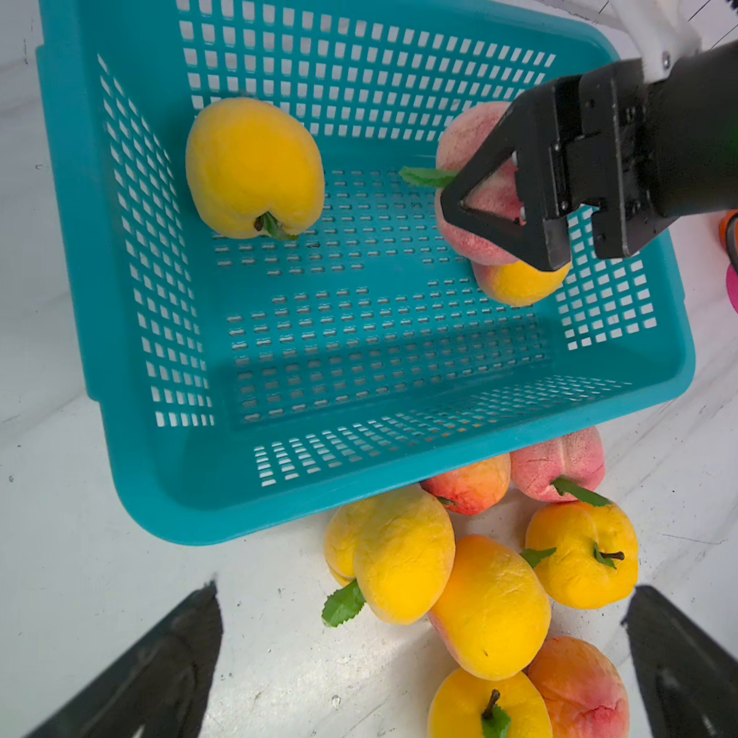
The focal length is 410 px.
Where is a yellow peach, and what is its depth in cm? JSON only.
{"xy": [519, 283], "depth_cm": 30.1}
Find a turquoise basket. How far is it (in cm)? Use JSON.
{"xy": [136, 446], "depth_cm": 16.1}
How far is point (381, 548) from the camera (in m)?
0.22
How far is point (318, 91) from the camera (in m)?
0.28
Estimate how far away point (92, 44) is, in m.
0.18
